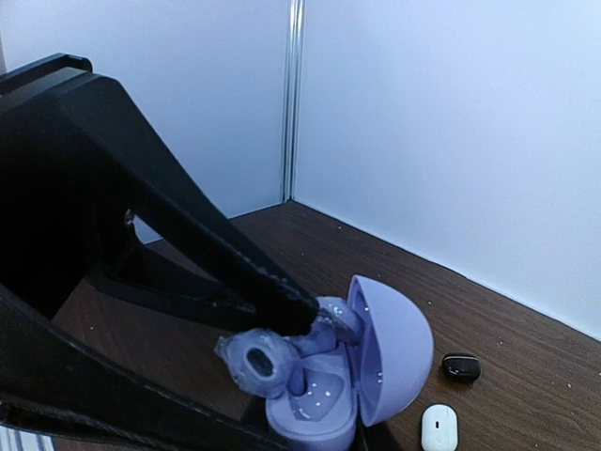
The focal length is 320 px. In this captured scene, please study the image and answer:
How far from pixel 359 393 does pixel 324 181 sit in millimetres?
792

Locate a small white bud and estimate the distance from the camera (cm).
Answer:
(439, 427), 27.1 cm

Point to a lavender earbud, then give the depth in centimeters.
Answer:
(258,362), 6.1 centimeters

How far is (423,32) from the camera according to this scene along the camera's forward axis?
54.2 cm

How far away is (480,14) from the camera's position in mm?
448

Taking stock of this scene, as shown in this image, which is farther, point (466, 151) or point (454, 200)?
point (454, 200)

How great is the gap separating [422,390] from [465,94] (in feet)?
1.690

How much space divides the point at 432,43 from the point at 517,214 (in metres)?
0.374

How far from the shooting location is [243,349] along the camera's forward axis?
0.200 feet

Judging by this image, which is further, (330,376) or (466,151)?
(466,151)

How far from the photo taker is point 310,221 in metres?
0.788

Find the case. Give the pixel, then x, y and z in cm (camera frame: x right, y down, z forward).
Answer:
(324, 413), at (0.4, 4.0, 5.9)

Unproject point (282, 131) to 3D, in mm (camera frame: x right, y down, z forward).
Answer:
(-64, -259, 870)

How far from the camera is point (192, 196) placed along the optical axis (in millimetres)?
61

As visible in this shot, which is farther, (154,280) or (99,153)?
(154,280)

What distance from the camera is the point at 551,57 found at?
0.384 m

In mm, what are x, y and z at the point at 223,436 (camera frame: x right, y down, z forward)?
(-13, 33, 41)

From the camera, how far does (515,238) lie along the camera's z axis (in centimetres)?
51.7

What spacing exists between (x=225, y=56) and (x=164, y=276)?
2.366 ft

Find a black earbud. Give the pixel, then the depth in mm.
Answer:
(461, 367), 350 mm

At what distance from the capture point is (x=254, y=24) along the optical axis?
675mm
